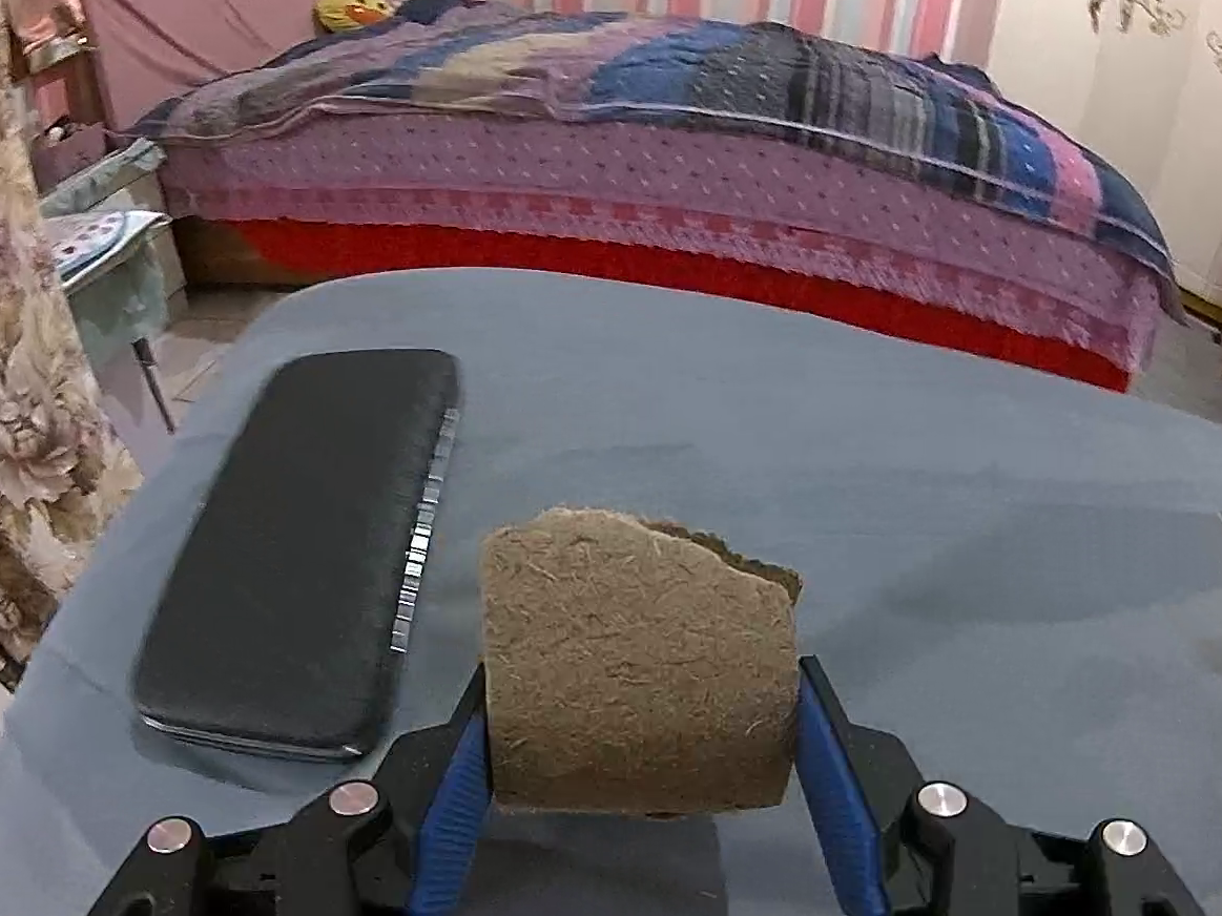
In a list sorted by increasing x-coordinate, would an object exactly at the image centre come before or after the black case at pixel (274, 642)?
Answer: after
If the photo were mistakenly rotated 180 degrees and then flipped top-to-bottom, which side of centre would the black case at pixel (274, 642) be on, right or left?
Answer: right
